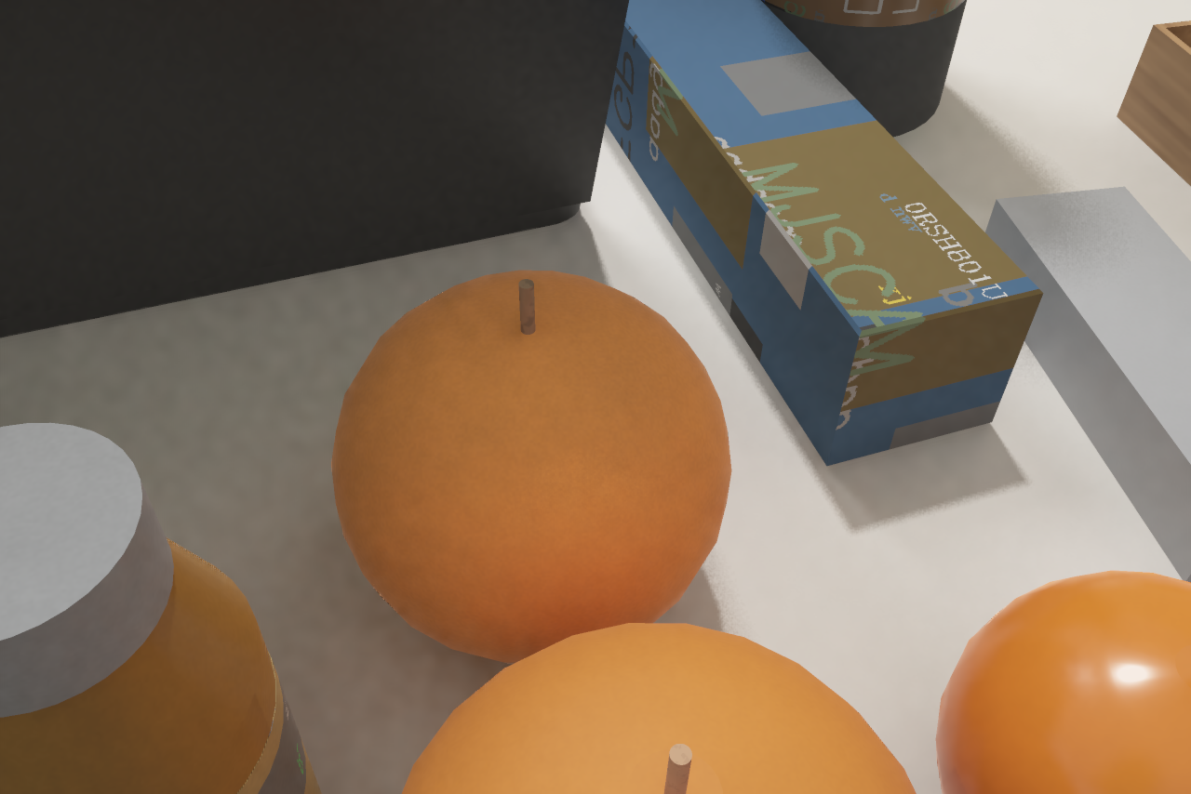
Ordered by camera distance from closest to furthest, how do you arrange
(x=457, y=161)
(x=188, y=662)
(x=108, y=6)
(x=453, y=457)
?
(x=188, y=662), (x=453, y=457), (x=108, y=6), (x=457, y=161)

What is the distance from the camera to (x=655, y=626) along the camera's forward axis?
0.518 feet

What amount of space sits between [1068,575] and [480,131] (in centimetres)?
17.3

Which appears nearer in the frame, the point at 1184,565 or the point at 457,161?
the point at 1184,565

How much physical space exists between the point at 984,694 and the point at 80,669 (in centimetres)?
12.9

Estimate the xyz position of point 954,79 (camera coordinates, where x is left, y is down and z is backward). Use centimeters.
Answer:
(-12.6, -11.2, -38.6)

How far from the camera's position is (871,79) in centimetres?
34.1

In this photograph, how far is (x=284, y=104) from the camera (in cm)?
24.6

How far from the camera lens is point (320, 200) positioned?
27.9cm

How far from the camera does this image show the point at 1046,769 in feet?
0.519

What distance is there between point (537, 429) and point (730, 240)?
123 millimetres

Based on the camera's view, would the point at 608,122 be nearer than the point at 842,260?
No

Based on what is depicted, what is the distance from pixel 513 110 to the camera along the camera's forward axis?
0.273m

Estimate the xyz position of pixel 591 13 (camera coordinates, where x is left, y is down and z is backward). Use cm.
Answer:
(0.1, -8.8, -25.2)

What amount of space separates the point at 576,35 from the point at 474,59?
25mm

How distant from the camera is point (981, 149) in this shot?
1.166 ft

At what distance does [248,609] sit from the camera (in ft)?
0.475
